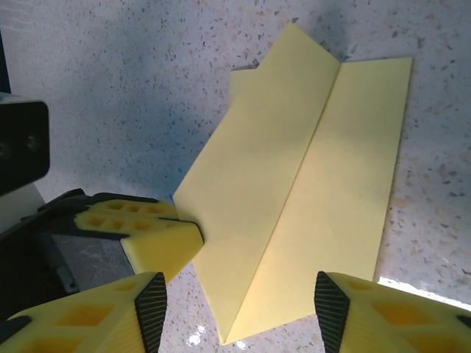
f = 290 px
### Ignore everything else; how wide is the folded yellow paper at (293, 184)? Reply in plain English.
About 0.094 m.

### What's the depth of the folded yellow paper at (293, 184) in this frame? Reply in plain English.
Approximately 0.149 m.

